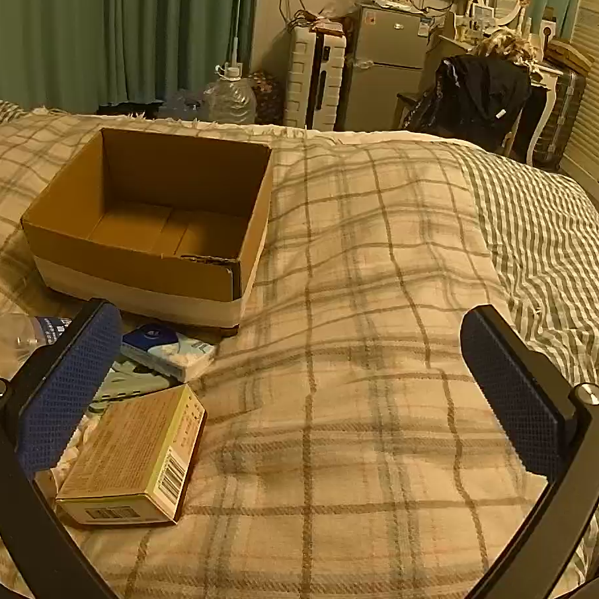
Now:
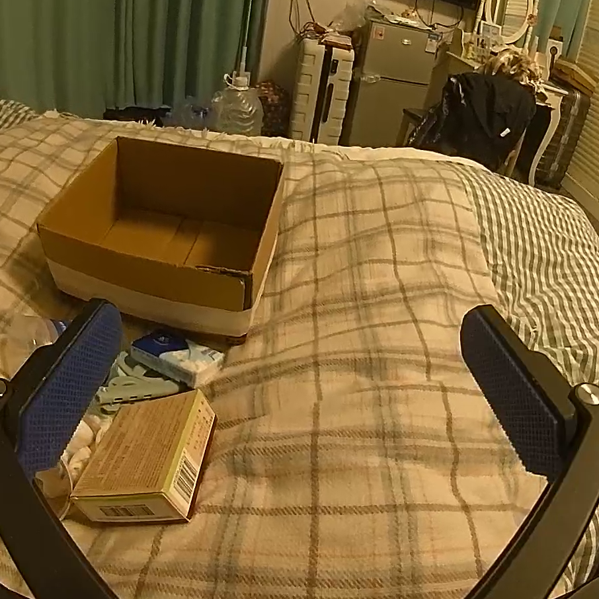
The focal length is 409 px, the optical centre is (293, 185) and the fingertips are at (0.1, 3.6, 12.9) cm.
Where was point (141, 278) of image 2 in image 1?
[129, 271]
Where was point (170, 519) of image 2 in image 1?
[156, 521]
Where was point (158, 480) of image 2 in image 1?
[142, 480]
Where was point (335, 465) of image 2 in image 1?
[329, 461]
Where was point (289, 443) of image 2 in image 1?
[281, 439]
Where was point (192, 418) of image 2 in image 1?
[179, 414]
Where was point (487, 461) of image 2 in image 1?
[492, 452]
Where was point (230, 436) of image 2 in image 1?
[220, 432]
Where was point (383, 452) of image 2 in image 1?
[380, 446]
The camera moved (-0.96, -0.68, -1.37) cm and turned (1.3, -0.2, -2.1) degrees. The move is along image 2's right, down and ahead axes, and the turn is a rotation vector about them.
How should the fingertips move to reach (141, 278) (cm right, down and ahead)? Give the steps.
Match in image 1: (129, 271)
Lens distortion: too large to triangulate
Depth by eye: about 33.8 cm
Right of the camera: about -13.4 cm
Down from the camera: about 8.3 cm
From the fingertips = (right, down, depth) - fingertips = (-13.4, 8.3, 33.8) - (0.1, 3.6, 12.9) = (-13.5, 4.7, 20.9) cm
If I closed now, would that point be between the fingertips? no
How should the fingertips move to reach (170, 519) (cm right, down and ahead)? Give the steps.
Match in image 1: (156, 521)
Lens distortion: too large to triangulate
Depth by eye: about 16.2 cm
Right of the camera: about -6.8 cm
Down from the camera: about 18.6 cm
From the fingertips = (right, down, depth) - fingertips = (-6.8, 18.6, 16.2) - (0.1, 3.6, 12.9) = (-6.9, 15.0, 3.3) cm
If I closed now, would that point be between the fingertips? no
